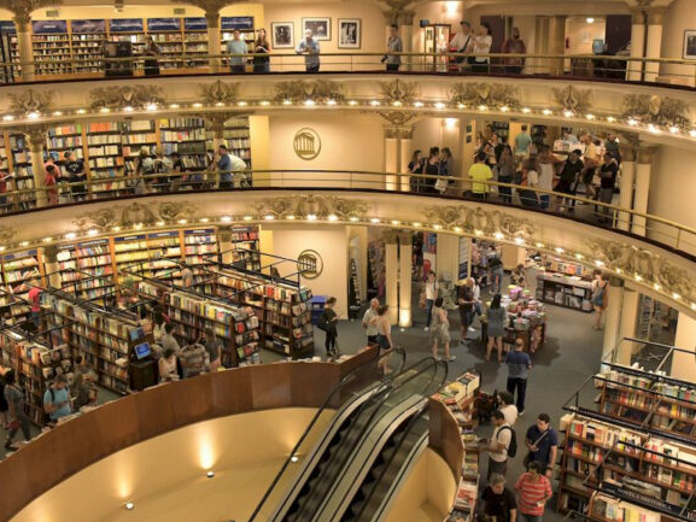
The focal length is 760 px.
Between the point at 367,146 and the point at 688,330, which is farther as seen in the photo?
the point at 367,146

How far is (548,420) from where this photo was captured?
11.8 m

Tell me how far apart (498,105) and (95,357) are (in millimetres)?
10520

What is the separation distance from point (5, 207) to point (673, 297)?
47.5ft

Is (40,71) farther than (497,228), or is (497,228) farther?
(40,71)

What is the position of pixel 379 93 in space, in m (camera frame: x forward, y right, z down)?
(18.80, 0.78, -4.12)

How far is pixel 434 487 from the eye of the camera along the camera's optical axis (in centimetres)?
1281

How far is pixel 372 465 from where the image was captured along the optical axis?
477 inches

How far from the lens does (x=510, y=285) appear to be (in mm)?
21926

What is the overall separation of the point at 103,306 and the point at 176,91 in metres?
5.58

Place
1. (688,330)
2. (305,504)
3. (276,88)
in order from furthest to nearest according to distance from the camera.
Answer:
(276,88) > (688,330) > (305,504)

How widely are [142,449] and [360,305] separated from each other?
8.68 metres

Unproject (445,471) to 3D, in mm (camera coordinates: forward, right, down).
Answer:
(12290, 1582, 3415)

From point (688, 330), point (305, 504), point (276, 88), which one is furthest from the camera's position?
point (276, 88)

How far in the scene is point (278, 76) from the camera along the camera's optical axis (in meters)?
19.1

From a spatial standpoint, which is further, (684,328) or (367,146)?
(367,146)

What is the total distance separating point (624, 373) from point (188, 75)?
39.7ft

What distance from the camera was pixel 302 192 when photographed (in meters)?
19.7

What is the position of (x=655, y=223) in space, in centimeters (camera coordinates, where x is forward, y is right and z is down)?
(1640, 670, -81)

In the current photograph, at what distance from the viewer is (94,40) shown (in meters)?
22.5

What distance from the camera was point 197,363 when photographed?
1504cm

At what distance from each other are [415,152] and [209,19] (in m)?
6.45

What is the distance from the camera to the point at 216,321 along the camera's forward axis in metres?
17.3
